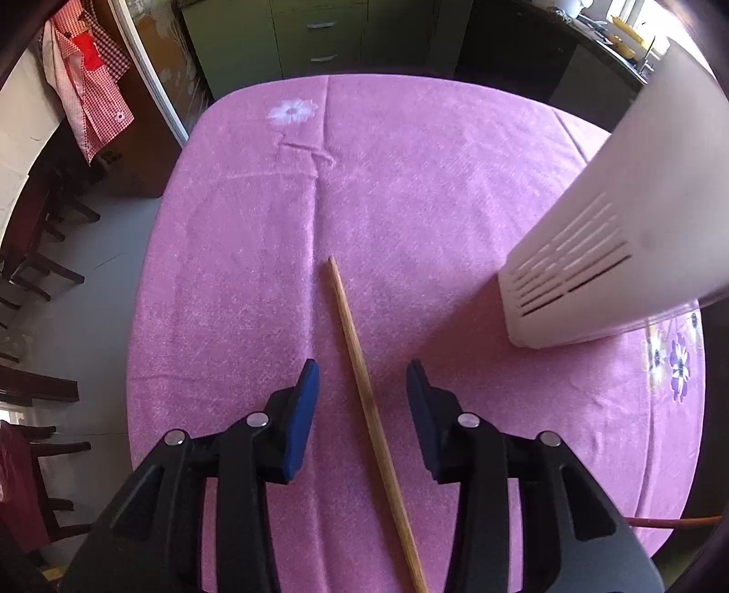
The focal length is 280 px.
Question: Is the distance from the camera to the purple tablecloth @ (x=410, y=183) smaller than the distance from the camera to the light wooden chopstick @ (x=346, y=315)? Write 1 for yes and 0 for no.
Answer: 0

Question: Depth reading at the point at (x=301, y=528)? In inches, please.
Answer: 4.4

Question: Distance of the point at (x=281, y=493) from the lens? In inches, please.
Answer: 4.6

Question: What distance is the point at (x=593, y=358) from the camera at? In inches, please.
Answer: 5.4

Question: is the point at (x=214, y=384) closer than 7 inches to the camera
Write 1 for yes and 0 for no.
Answer: 1

Question: From this vantage point, how far off is the point at (x=218, y=280)? In inches, please.
Answer: 5.9

Question: Is the point at (x=295, y=343) at less than 4 inches from the camera? Write 1 for yes and 0 for no.
Answer: 0

Question: Depth estimate for the point at (x=561, y=218), please. In inches, please.
Answer: 3.4

